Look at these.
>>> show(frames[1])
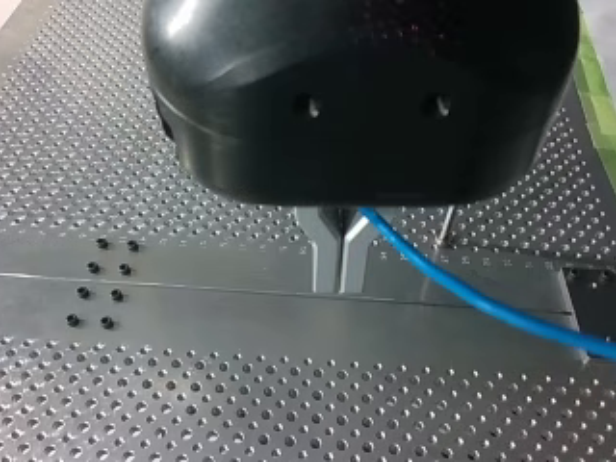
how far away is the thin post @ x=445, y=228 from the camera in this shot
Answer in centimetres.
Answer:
57.7 centimetres
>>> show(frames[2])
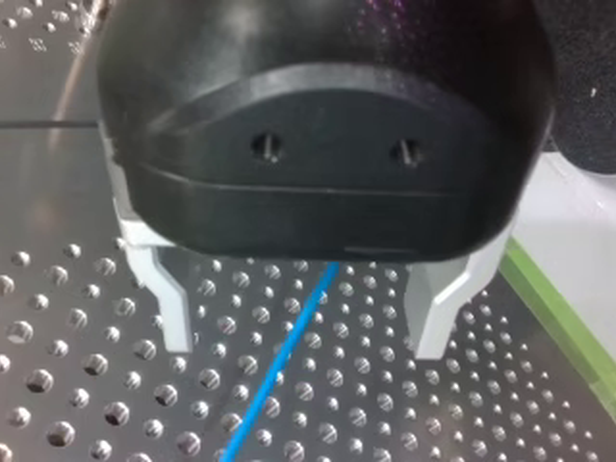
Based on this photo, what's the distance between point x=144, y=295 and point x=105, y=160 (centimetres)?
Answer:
6.8 centimetres
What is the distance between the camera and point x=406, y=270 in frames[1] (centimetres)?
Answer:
56.5 centimetres
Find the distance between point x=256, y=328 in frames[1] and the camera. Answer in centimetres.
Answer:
51.4 centimetres
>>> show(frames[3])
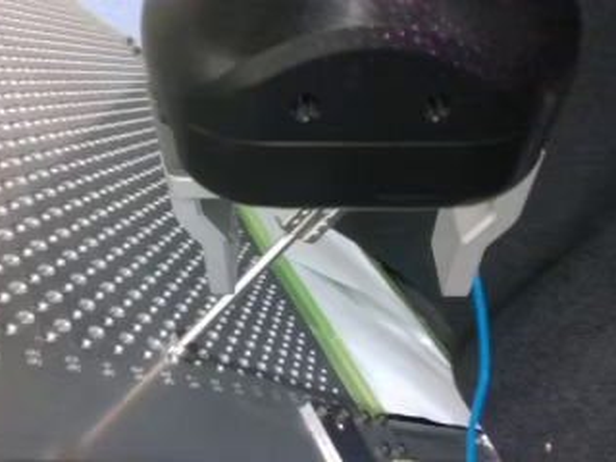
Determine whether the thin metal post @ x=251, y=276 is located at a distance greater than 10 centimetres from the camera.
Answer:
Yes
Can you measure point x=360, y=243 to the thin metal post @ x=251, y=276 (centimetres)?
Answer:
74.0 centimetres
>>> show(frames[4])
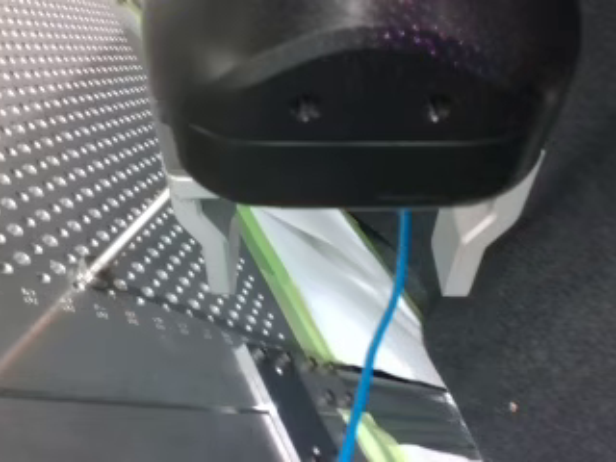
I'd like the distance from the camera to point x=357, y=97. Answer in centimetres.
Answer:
7.9 centimetres
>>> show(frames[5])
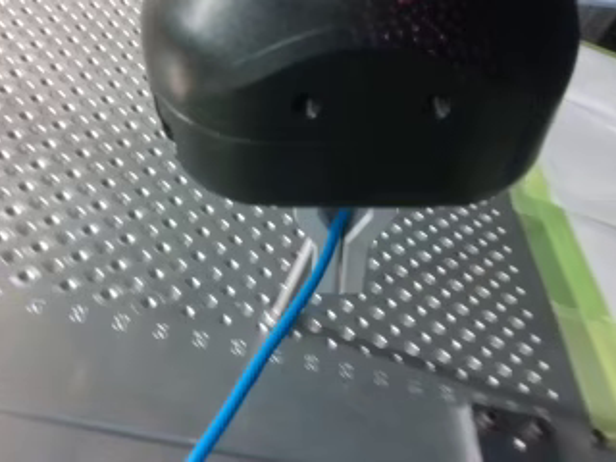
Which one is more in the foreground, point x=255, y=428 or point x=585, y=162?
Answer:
Point x=255, y=428
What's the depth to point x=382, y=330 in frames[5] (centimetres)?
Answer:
34.1 centimetres
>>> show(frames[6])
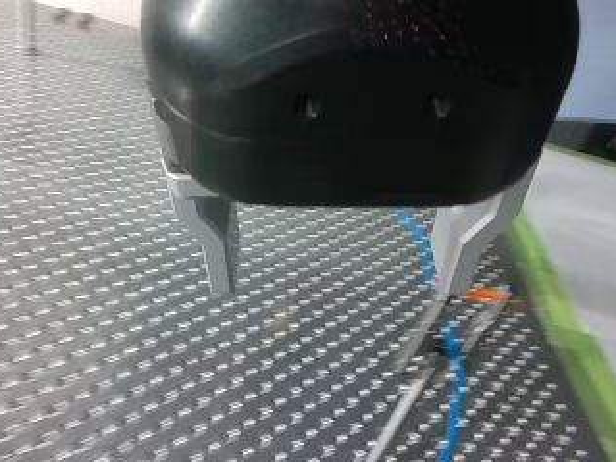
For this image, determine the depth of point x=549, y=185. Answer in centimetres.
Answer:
78.8 centimetres
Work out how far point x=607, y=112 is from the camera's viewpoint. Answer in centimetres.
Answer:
91.1 centimetres
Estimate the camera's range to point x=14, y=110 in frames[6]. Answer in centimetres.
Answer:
56.1 centimetres
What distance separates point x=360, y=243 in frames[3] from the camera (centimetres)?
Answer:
106.3 centimetres
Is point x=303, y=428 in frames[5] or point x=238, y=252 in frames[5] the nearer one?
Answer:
Point x=303, y=428 in frames[5]
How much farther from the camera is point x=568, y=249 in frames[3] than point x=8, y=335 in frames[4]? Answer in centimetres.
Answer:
57.9 centimetres
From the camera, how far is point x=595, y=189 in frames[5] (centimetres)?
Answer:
56.0 centimetres
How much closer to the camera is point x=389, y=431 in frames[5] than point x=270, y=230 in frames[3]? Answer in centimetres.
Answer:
39.5 centimetres
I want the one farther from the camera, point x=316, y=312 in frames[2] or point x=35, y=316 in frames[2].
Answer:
Point x=316, y=312 in frames[2]
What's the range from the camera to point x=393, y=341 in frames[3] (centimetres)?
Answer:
72.9 centimetres
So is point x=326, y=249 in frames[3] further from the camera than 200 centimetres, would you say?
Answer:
No
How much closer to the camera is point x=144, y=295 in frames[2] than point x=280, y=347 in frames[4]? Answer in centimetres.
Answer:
20.0 centimetres
